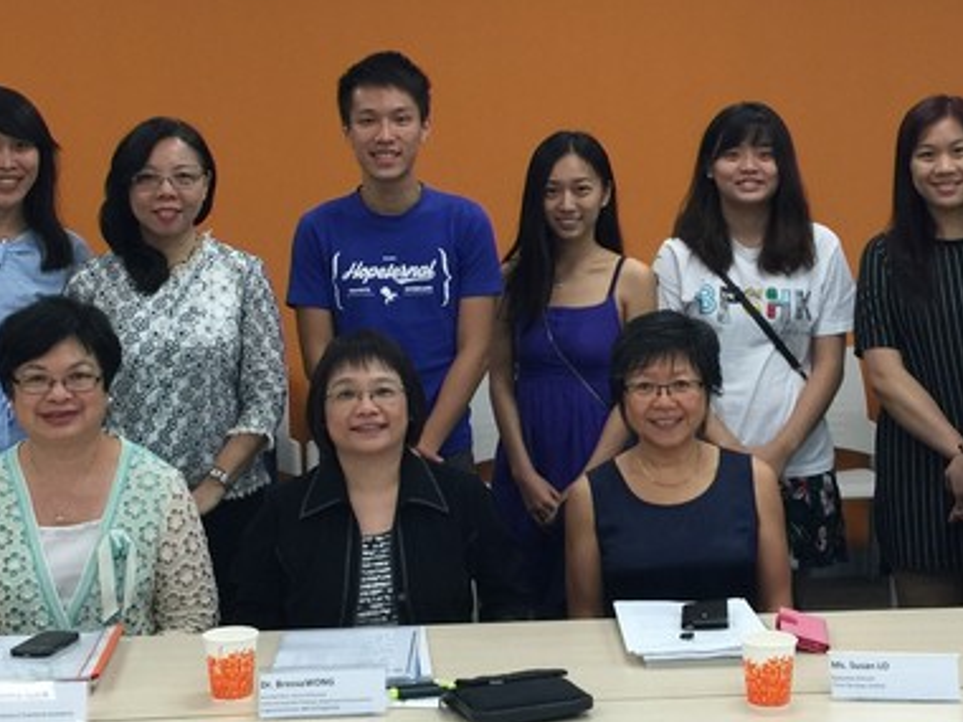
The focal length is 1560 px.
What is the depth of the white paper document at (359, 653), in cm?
239.3
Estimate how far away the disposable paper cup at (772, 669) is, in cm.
211.1
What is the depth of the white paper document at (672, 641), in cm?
240.3
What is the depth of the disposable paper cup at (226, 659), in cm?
219.1
